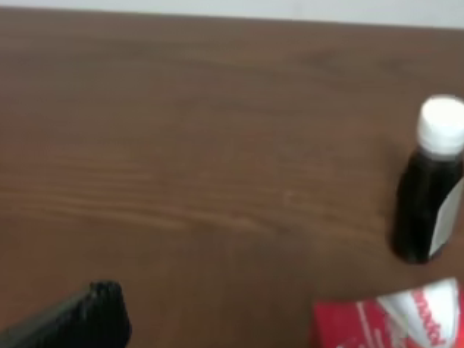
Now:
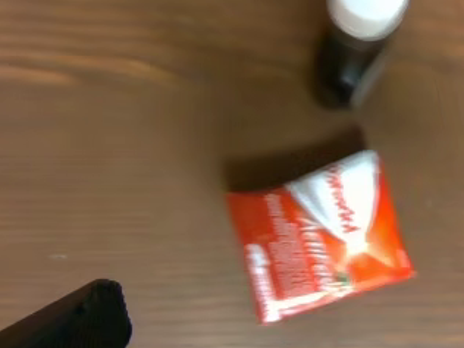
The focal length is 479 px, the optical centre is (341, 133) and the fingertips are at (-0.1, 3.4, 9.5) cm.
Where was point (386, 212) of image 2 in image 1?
out of view
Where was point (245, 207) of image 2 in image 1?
[336, 312]
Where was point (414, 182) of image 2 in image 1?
out of view
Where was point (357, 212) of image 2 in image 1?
[442, 326]
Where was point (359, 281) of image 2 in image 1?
out of view
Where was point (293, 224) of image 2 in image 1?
[379, 331]
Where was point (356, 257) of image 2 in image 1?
out of view
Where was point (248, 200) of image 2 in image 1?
[340, 306]
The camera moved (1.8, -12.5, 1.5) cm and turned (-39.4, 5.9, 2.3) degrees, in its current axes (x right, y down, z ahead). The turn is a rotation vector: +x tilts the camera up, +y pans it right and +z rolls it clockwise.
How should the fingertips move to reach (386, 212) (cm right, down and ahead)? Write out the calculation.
Match in image 1: out of view, so can't triangulate
Depth ≈ 25.3 cm
Right of the camera = (x - centre x) * depth / focal length = (386 - 341) * 25.3 / 479 = 2.4 cm
Down from the camera = (y - centre y) * depth / focal length = (212 - 133) * 25.3 / 479 = 4.2 cm
Offset = (right, down, depth) - fingertips = (2.4, 4.2, 25.3) - (-0.1, 3.4, 9.5) = (2.5, 0.8, 15.8) cm
Would the fingertips close on that exact spot? no
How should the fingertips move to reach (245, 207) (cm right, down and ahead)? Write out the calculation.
Match in image 1: (336, 312)
Lens distortion: small
Without the rotation = (336, 312) rotated by (39.4, -5.9, -2.3) degrees = (285, -30)
Parallax in y = -30 - 207 = -237 px
Pixels from centre = -30 - 133 = -163 px
Depth = (focal length * move down - pixels from centre * move ahead) / parallax = (479 * (-12.5) - (-163) * 1.5) / (-237) = (-5987.5 - (-244.5)) / (-237) = -5743 / (-237) = 24.2 cm
Right of the camera = (x - centre x) * depth / focal length = (245 - 341) * 24.2 / 479 = -4.9 cm
Down from the camera = (y - centre y) * depth / focal length = (207 - 133) * 24.2 / 479 = 3.7 cm
Offset = (right, down, depth) - fingertips = (-4.9, 3.7, 24.2) - (-0.1, 3.4, 9.5) = (-4.8, 0.3, 14.7) cm
Would the fingertips close on that exact spot? no
